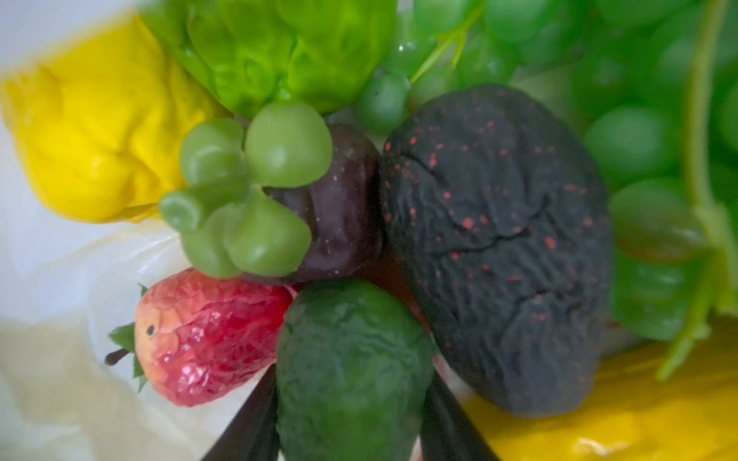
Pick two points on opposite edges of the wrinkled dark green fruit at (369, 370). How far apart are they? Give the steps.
Real span ≈ 4.5 cm
Edge pixels: (276, 370), (434, 370)
Span in pixels = 434 − 276 = 158 px
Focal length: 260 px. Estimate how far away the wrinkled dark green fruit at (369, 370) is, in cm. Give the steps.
Distance = focal length × real span / span in pixels = 260 × 4.5 / 158 = 7.4 cm
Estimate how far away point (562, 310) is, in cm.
5.6
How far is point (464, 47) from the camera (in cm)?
8.5
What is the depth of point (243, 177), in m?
0.061
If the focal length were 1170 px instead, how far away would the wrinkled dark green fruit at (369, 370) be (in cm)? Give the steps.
Distance = focal length × real span / span in pixels = 1170 × 4.5 / 158 = 33.3 cm
